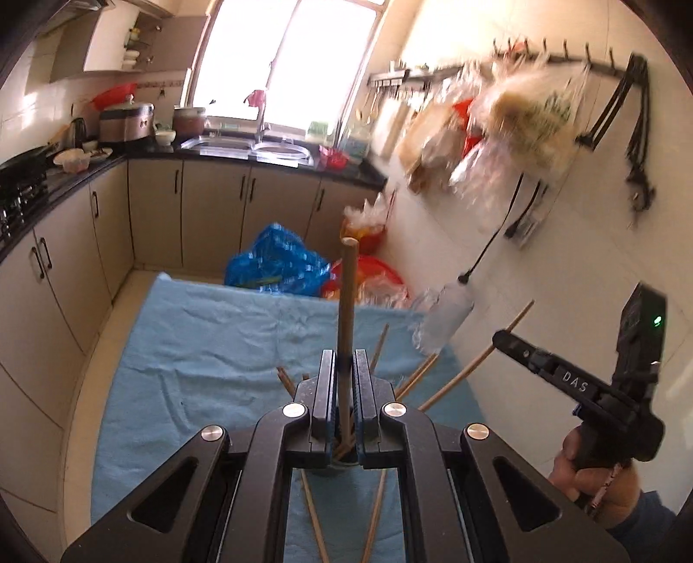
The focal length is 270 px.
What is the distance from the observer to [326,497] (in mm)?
290

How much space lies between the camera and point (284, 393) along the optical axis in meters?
0.41

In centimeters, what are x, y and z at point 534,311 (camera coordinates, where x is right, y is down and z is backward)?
(46.3, 5.6, -52.9)

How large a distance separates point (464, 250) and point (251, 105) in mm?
1391

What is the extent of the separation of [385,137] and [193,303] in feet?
4.40

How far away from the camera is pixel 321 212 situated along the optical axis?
1425mm

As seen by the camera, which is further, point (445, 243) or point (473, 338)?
point (445, 243)

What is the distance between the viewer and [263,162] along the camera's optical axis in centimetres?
118.2

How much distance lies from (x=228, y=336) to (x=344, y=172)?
3.898ft

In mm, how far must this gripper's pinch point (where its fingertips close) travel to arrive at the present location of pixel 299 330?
408

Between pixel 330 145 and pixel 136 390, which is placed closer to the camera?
pixel 136 390

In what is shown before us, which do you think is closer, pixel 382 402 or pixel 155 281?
pixel 382 402

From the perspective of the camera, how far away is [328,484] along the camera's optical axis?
30.7cm

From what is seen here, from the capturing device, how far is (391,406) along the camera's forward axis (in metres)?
0.08

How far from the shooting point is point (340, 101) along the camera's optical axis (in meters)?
1.54

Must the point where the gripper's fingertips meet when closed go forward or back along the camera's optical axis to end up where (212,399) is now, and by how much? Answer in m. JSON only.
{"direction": "forward", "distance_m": 0.220}

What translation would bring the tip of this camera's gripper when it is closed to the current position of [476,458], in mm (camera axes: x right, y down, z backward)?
(37, 12, 75)

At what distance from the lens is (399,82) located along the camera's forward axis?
992mm

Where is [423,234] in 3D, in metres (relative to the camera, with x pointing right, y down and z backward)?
(0.313, -0.218, -1.015)

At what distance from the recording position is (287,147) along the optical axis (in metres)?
1.46

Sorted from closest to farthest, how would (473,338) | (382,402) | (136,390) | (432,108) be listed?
1. (382,402)
2. (136,390)
3. (473,338)
4. (432,108)

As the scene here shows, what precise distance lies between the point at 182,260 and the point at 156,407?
4.522 feet

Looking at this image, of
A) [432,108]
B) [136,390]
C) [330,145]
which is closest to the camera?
[136,390]

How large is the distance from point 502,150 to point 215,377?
747 millimetres

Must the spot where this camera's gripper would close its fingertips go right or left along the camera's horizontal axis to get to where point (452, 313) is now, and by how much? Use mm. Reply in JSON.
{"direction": "right", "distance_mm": 225}

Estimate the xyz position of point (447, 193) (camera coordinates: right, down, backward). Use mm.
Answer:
(374, -347, -878)

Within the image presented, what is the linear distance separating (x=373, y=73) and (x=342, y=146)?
1.931 feet
